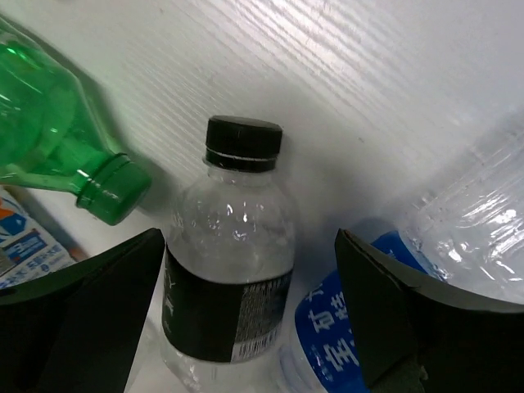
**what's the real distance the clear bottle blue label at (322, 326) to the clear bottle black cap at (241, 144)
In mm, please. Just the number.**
89

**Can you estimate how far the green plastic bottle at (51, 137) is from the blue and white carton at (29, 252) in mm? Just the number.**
71

